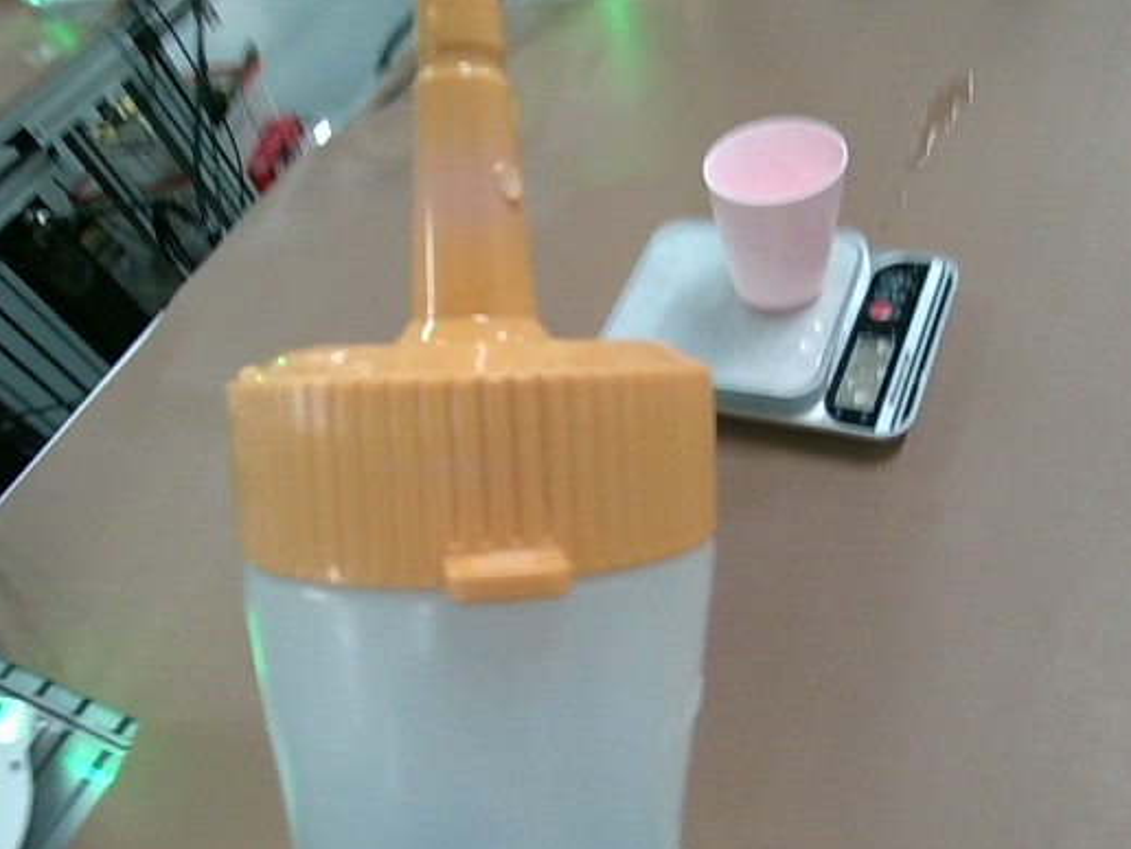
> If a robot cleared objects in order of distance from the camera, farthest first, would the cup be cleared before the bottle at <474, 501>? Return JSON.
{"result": "yes"}
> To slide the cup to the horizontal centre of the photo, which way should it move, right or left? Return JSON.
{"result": "left"}
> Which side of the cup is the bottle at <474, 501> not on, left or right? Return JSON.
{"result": "right"}
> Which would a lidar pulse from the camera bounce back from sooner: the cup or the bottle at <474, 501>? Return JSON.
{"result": "the bottle"}
